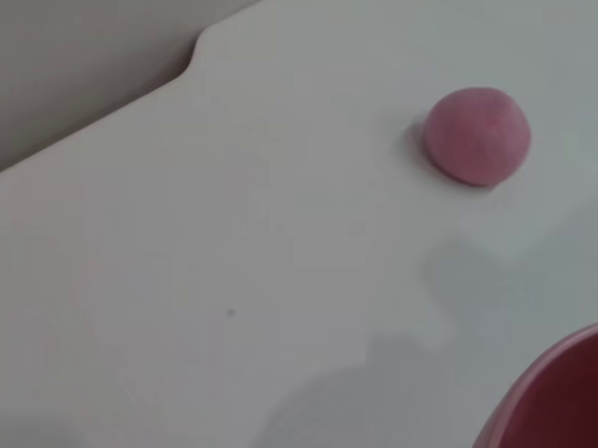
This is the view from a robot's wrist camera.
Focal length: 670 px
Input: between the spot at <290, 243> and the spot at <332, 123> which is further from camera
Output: The spot at <332, 123>
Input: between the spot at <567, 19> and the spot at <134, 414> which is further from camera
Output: The spot at <567, 19>
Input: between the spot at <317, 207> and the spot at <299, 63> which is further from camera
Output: The spot at <299, 63>
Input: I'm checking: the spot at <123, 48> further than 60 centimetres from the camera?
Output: No
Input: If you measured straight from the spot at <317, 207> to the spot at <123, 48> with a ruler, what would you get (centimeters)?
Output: 15.0 centimetres
